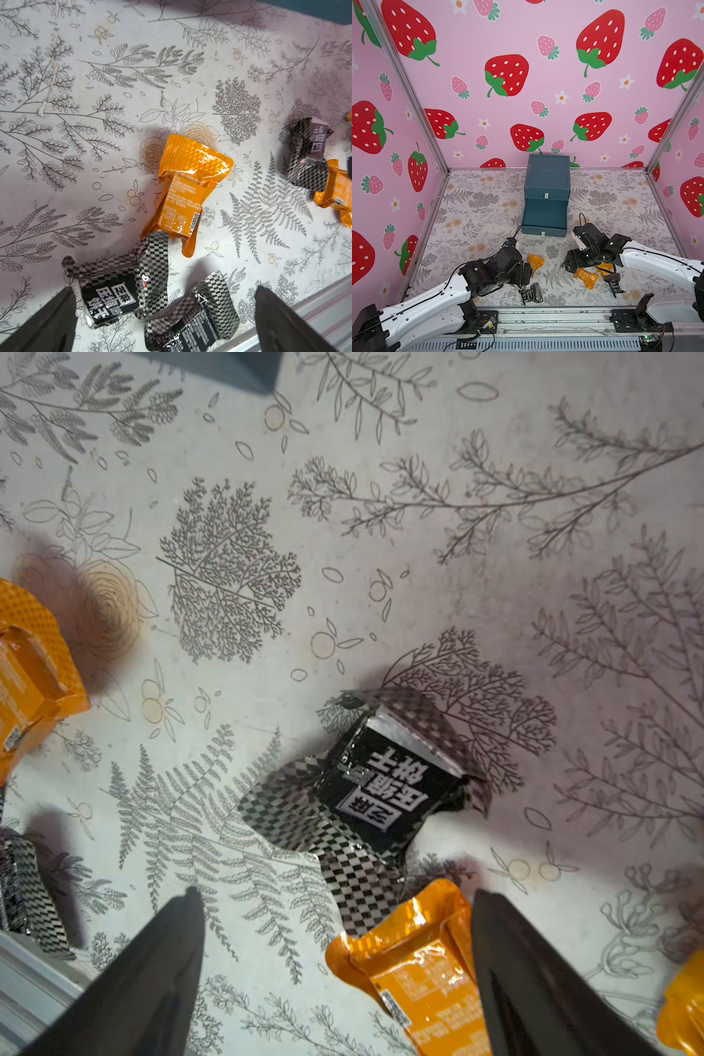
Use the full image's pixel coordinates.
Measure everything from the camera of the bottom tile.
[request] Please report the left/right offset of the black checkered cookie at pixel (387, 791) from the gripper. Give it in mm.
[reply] right 15
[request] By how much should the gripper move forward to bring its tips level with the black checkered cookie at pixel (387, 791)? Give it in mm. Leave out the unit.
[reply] 31
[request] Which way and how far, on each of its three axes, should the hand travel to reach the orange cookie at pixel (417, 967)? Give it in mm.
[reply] right 27, then down 42, then forward 15
